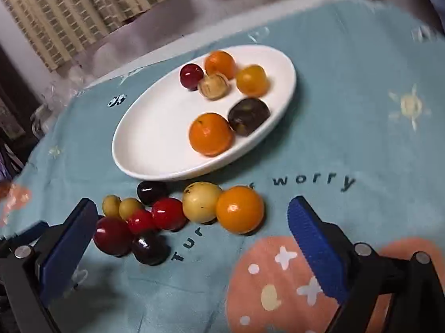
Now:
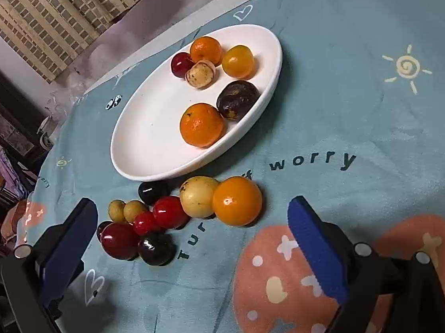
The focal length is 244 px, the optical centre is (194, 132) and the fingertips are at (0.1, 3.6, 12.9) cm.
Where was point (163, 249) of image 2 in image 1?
[158, 249]
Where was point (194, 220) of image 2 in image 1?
[192, 224]
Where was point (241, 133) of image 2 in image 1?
[249, 146]
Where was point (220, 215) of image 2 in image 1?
[223, 220]
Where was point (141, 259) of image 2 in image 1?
[132, 257]
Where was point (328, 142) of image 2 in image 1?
[330, 165]
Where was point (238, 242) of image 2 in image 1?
[235, 249]
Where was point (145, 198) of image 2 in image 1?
[143, 197]
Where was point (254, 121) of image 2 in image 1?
[263, 137]
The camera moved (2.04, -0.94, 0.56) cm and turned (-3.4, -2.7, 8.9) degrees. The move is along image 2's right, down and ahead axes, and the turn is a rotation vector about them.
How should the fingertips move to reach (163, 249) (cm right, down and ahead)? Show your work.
Same point in image 1: (158, 249)
Lens distortion: too large to triangulate
Estimated depth ≈ 19.3 cm
Right of the camera ≈ -2.7 cm
Down from the camera ≈ 10.2 cm
From the fingertips = (right, down, depth) - fingertips = (-2.7, 10.2, 19.3) - (0.1, 3.6, 12.9) = (-2.8, 6.6, 6.4) cm
Would the fingertips close on that exact spot? no
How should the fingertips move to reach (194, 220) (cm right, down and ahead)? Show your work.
Same point in image 1: (192, 224)
Lens distortion: small
Corrected for the turn = (192, 224) rotated by (3.4, 2.7, -8.9) degrees = (216, 206)
Shift in x = 216 - 194 = 22 px
Pixels from centre = 216 - 194 = 22 px
Depth = (focal length · move right - pixels from centre · move ahead) / shift = (244 · 2.04 - 22 · 0.56) / 22 = (497.76 - 12.32) / 22 = 485.44 / 22 = 22.1 cm
Right of the camera ≈ 0.0 cm
Down from the camera ≈ 8.4 cm
From the fingertips = (right, down, depth) - fingertips = (0.0, 8.4, 22.1) - (0.1, 3.6, 12.9) = (-0.1, 4.8, 9.2) cm
Would the fingertips close on that exact spot? no
